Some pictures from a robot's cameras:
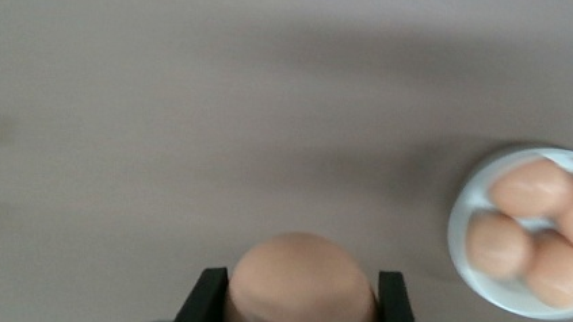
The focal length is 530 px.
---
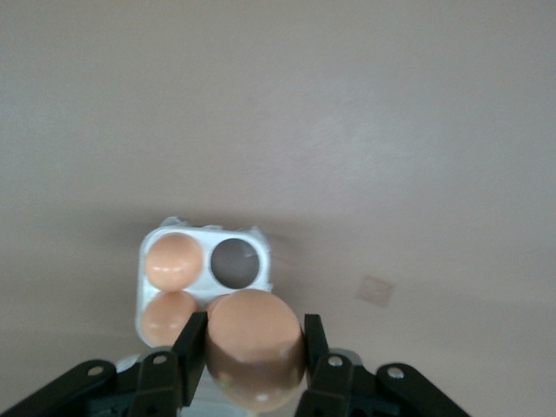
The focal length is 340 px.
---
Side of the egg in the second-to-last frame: right.
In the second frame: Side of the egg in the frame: left.
